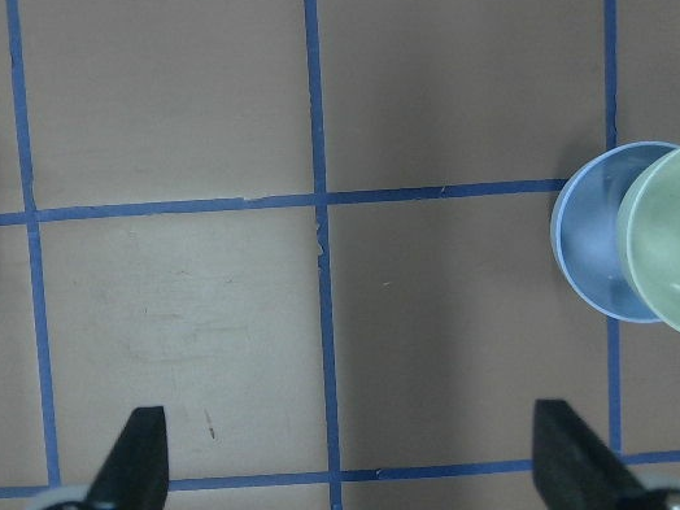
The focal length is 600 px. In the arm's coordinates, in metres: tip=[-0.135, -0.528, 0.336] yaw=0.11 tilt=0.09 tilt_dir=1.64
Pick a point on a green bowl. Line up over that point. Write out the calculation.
Green bowl: at (663, 223)
Spot straight below the gripper: (316, 258)
Offset right in the picture: about 0.274 m
Offset up in the picture: about 0.027 m
Picture right, in the arm's axes = (cos(yaw), sin(yaw)) = (cos(0.11), sin(0.11)) = (0.994, 0.110)
Picture up, in the arm's axes = (-sin(yaw), cos(yaw)) = (-0.110, 0.994)
Move = offset right * picture right + offset up * picture up = 0.274 * (0.994, 0.110) + 0.027 * (-0.110, 0.994) = (0.269, 0.057) m
New position = tip + move = (-0.135, -0.528) + (0.269, 0.057) = (0.134, -0.471) m
Distance to move = sqrt(0.269^2 + 0.057^2) = 0.275 m
Lined up before moving (within 0.02 m)? 0.275 >= 0.02, so no
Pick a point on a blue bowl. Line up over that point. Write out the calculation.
Blue bowl: at (583, 227)
Spot straight below the gripper: (316, 258)
Offset right in the picture: about 0.217 m
Offset up in the picture: about 0.023 m
Picture right, in the arm's axes = (cos(yaw), sin(yaw)) = (cos(0.11), sin(0.11)) = (0.994, 0.110)
Picture up, in the arm's axes = (-sin(yaw), cos(yaw)) = (-0.110, 0.994)
Move = offset right * picture right + offset up * picture up = 0.217 * (0.994, 0.110) + 0.023 * (-0.110, 0.994) = (0.213, 0.047) m
New position = tip + move = (-0.135, -0.528) + (0.213, 0.047) = (0.078, -0.481) m
Distance to move = sqrt(0.213^2 + 0.047^2) = 0.218 m
Lined up before moving (within 0.02 m)? 0.218 >= 0.02, so no
